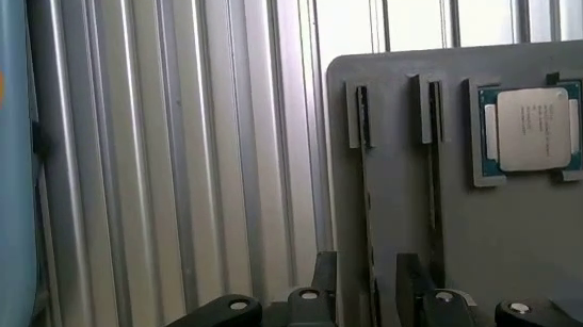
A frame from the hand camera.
> Not the length, the width: how wide is the processor chip at x=535, y=132? Use centimeters. Number only.
3.8
> What is the distance between the camera and the processor chip at x=535, y=132? Use centimeters. Number only.
21.5
